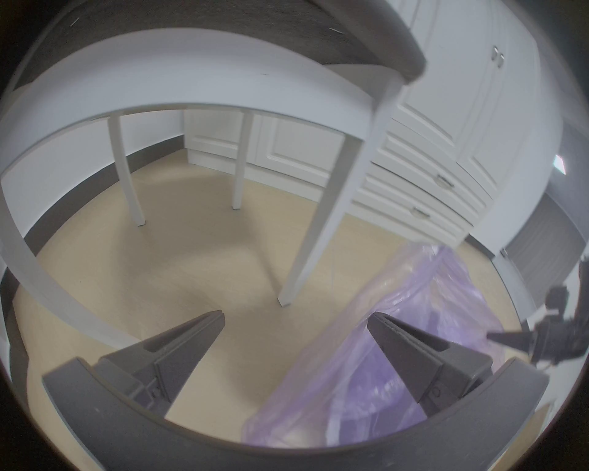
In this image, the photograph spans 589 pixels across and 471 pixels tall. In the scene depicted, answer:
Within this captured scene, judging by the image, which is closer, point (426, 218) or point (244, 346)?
point (244, 346)

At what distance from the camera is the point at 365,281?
0.469 metres

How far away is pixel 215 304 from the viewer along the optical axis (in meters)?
0.307

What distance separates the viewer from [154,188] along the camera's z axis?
0.503m

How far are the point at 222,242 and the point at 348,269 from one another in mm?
390

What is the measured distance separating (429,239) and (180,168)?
1362 mm

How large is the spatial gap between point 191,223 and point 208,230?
0.067 m

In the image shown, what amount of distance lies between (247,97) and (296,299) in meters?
0.384

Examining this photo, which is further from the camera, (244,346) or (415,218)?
(415,218)

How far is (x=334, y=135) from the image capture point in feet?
1.714

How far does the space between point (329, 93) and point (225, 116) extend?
67.6 cm

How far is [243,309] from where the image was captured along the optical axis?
319mm

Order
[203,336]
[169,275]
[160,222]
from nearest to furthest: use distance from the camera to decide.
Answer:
[203,336]
[169,275]
[160,222]

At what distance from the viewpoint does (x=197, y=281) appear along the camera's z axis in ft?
1.079

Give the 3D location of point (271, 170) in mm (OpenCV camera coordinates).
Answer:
(-100, -289, 673)

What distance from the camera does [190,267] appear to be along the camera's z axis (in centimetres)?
34.6

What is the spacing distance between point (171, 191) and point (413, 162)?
96.4 centimetres

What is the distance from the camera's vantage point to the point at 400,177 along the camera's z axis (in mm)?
556

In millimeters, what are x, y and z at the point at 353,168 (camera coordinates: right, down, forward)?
(56, -64, 137)

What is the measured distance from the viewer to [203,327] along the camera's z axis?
6.8 centimetres

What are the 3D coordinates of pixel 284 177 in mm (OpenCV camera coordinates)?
(-43, -260, 684)

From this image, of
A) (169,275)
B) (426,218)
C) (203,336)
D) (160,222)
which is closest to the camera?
(203,336)
